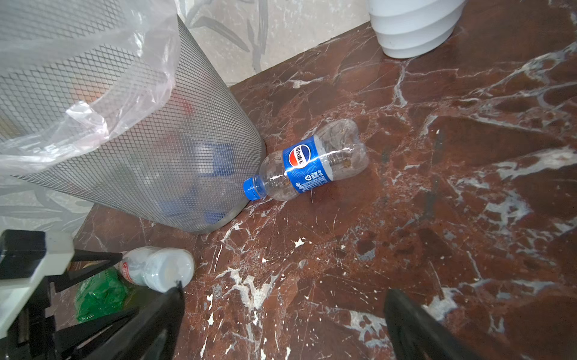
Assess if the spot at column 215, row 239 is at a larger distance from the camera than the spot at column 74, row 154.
yes
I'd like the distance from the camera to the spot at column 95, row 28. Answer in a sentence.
The spot at column 95, row 28 has a depth from the camera of 0.14m.
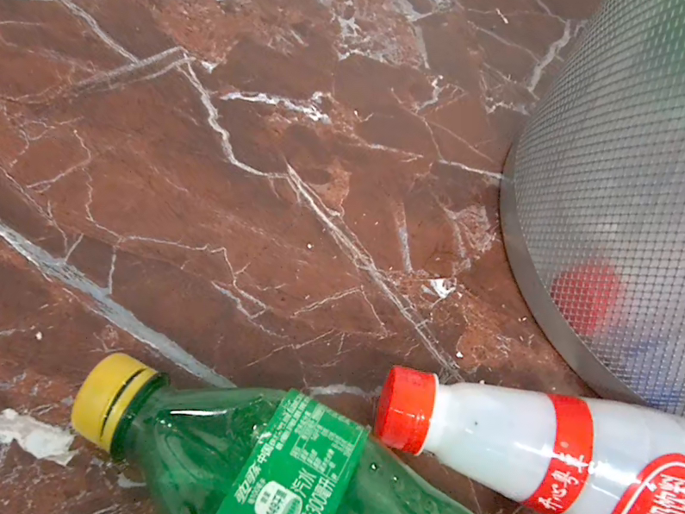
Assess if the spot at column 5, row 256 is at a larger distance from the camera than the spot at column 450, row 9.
no
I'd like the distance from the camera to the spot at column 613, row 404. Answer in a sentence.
The spot at column 613, row 404 has a depth from the camera of 0.22m.
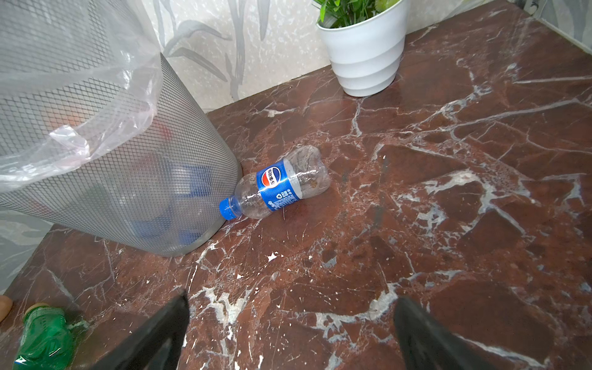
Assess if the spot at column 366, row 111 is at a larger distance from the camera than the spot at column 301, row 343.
yes
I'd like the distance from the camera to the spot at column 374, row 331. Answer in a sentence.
The spot at column 374, row 331 has a depth from the camera of 0.19m.
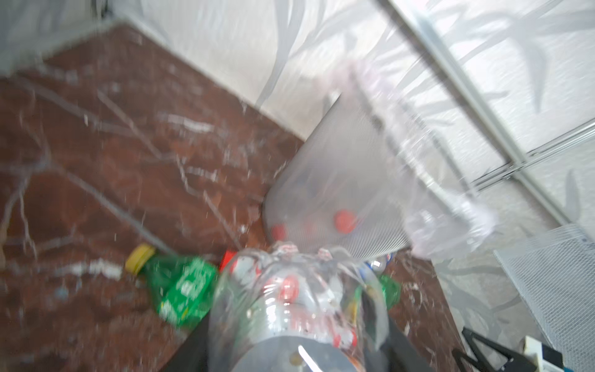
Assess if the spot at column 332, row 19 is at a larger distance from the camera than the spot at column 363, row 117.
yes
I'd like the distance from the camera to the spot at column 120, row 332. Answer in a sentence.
The spot at column 120, row 332 has a depth from the camera of 0.22m.
